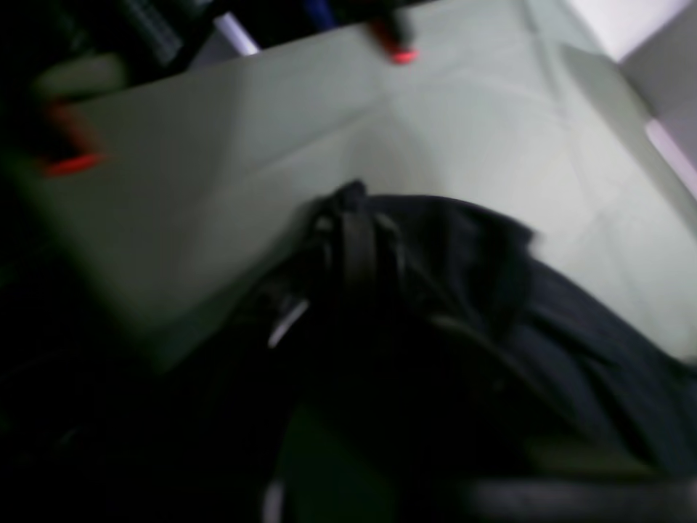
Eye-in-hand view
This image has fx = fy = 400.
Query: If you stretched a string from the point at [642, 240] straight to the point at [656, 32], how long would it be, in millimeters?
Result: 378 millimeters
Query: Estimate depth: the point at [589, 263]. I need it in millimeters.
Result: 432 millimeters
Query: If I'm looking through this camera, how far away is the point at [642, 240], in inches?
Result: 19.4 inches
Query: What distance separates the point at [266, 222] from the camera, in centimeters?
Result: 30.5 centimeters
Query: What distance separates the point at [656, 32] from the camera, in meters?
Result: 0.621 meters
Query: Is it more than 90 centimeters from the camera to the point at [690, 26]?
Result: no
